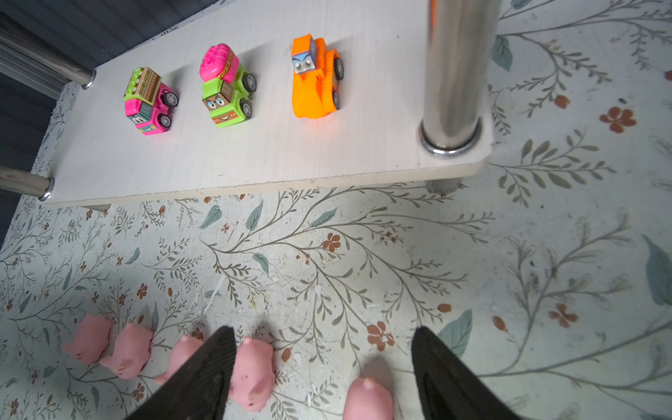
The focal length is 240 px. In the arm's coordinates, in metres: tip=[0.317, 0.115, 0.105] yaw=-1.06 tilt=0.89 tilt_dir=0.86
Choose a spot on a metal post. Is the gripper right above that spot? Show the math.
Metal post: pixel (463, 21)
Where the gripper would land: (369, 319)
Gap right in the image ~ 0.060 m
Gap up in the image ~ 0.081 m
Image right, in the arm's axes = (cos(yaw), sin(yaw)) = (cos(-1.06), sin(-1.06)) = (0.489, -0.872)
Image up, in the arm's axes = (-sin(yaw), cos(yaw)) = (0.872, 0.489)
Move = gap right * image right + gap up * image up = 0.060 * (0.489, -0.872) + 0.081 * (0.872, 0.489) = (0.100, -0.013) m
Target = tip + move = (0.317, 0.115) + (0.100, -0.013) = (0.417, 0.102) m
Length of the move = sqrt(0.100**2 + (-0.013)**2) = 0.101 m
Lined up (within 0.02 m)? 0.101 >= 0.02, so no
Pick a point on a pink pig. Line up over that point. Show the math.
Pink pig: pixel (129, 357)
Where the gripper would land: (369, 319)
Gap right in the image ~ -0.237 m
Gap up in the image ~ -0.038 m
Image right, in the arm's axes = (cos(yaw), sin(yaw)) = (cos(-1.06), sin(-1.06)) = (0.489, -0.872)
Image up, in the arm's axes = (-sin(yaw), cos(yaw)) = (0.872, 0.489)
Move = gap right * image right + gap up * image up = -0.237 * (0.489, -0.872) + (-0.038) * (0.872, 0.489) = (-0.149, 0.188) m
Target = tip + move = (0.317, 0.115) + (-0.149, 0.188) = (0.168, 0.303) m
Length of the move = sqrt((-0.149)**2 + 0.188**2) = 0.240 m
Lined up before the move (within 0.02 m)? 0.240 >= 0.02, so no
